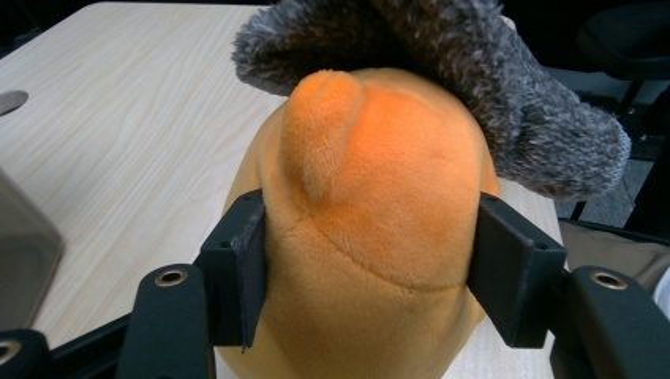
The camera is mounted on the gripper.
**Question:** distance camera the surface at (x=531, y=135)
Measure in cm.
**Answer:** 12.9

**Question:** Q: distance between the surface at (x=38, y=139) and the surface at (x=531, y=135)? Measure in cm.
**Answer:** 39.1

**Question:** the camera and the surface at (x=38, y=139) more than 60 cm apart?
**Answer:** No

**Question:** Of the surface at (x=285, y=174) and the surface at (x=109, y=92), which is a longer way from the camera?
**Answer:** surface at (x=109, y=92)

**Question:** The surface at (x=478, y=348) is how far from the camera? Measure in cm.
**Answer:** 17.8

